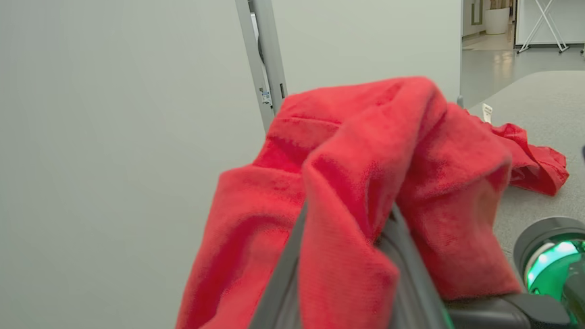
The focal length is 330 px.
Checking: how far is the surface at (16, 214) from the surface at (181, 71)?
Around 12.4 inches.
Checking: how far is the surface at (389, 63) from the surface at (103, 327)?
Around 35.6 inches.
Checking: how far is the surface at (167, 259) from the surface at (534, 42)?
Around 147.4 inches.
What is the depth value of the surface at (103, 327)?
Around 23.6 inches.
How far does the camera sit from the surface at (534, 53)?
Around 114.8 inches.
